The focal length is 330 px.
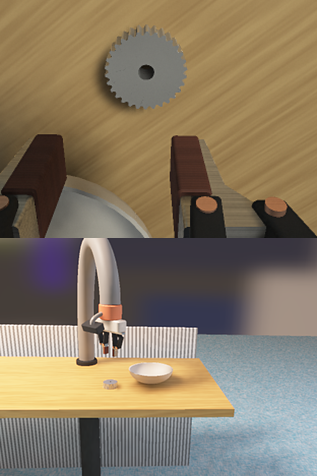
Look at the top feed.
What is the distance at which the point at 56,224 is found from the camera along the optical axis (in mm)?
271

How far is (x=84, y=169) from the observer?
0.253 meters

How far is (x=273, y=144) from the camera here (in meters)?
0.250

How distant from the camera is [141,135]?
24.1cm

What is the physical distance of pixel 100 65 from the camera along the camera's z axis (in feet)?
0.705

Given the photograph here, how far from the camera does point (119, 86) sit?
20.0 cm

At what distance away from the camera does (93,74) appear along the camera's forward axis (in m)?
0.218
